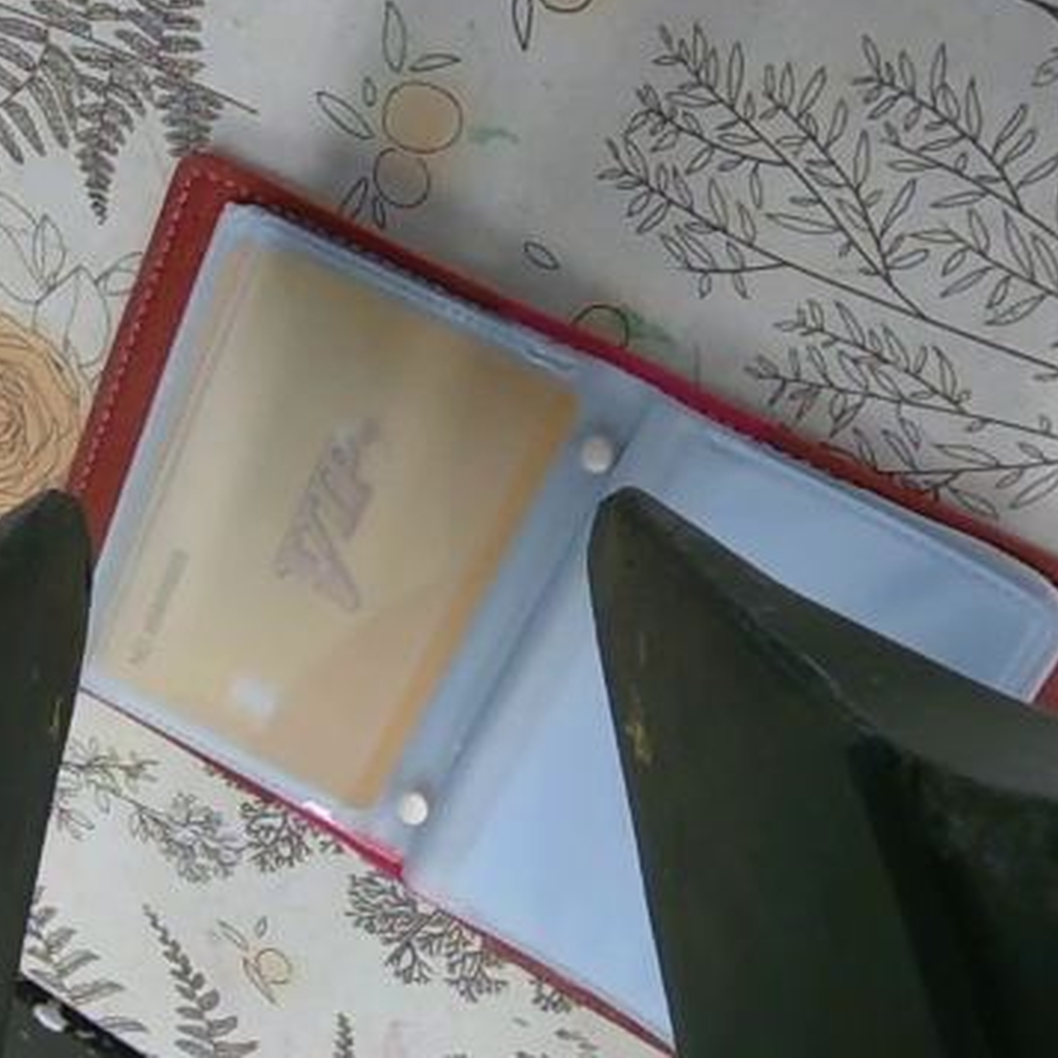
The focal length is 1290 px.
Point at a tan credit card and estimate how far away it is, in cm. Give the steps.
Location: (363, 434)
Endpoints: (163, 443), (476, 605)
Apparent span = √((476 − 163)² + (605 − 443)²) = 352 px
Real span ≈ 5.8 cm
Distance = focal length × real span / apparent span = 1290 × 5.8 / 352 = 21.3 cm
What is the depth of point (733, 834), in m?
0.095
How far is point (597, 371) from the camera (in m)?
0.193
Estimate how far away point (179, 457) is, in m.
0.215
